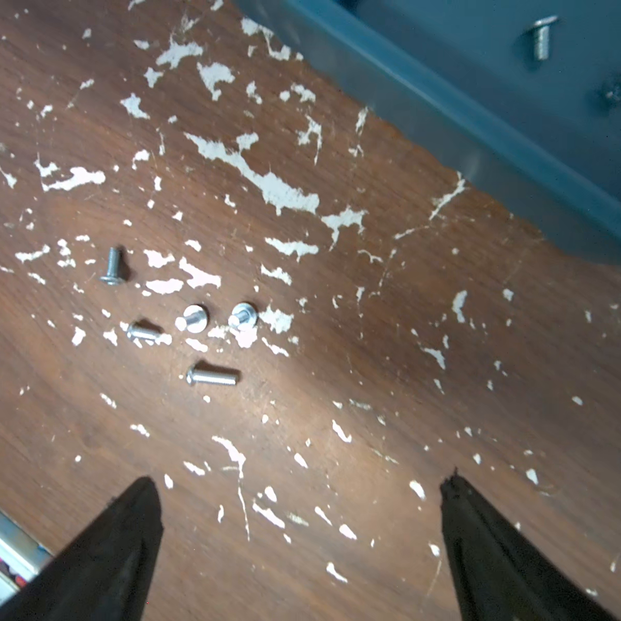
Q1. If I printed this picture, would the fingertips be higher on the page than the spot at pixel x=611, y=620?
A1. Yes.

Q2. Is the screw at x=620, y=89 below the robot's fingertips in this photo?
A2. No.

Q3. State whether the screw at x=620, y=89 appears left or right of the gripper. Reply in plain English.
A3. The side of the gripper that the screw at x=620, y=89 is on is the right.

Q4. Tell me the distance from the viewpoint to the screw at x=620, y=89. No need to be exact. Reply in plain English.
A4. The estimated depth of the screw at x=620, y=89 from the camera is 127 millimeters.

